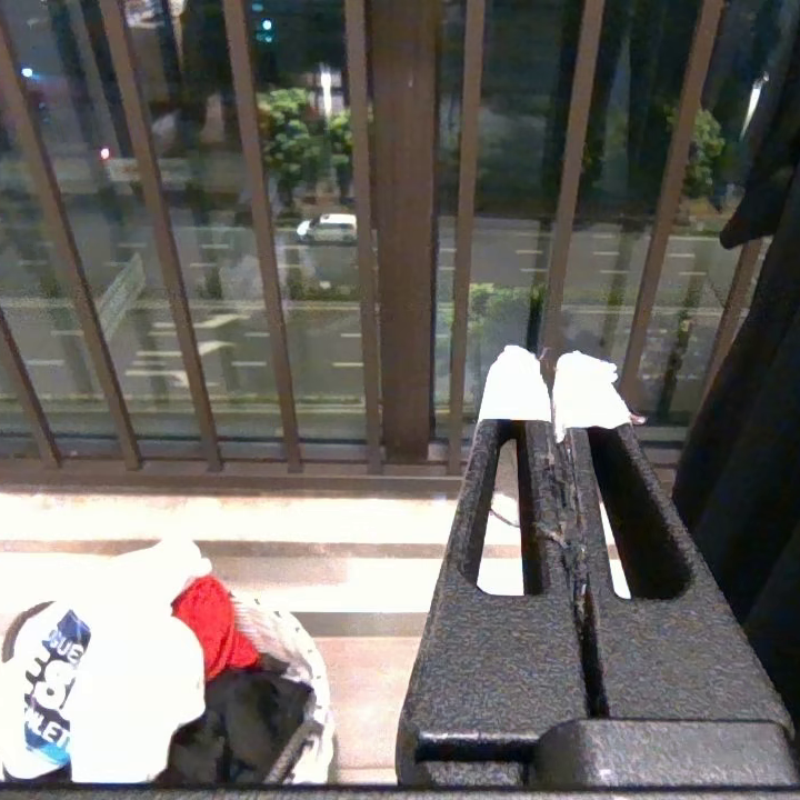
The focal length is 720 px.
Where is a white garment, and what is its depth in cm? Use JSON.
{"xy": [106, 662], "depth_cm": 78.1}
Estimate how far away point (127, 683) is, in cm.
77.0
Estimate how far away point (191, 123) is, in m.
0.839
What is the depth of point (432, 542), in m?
1.143
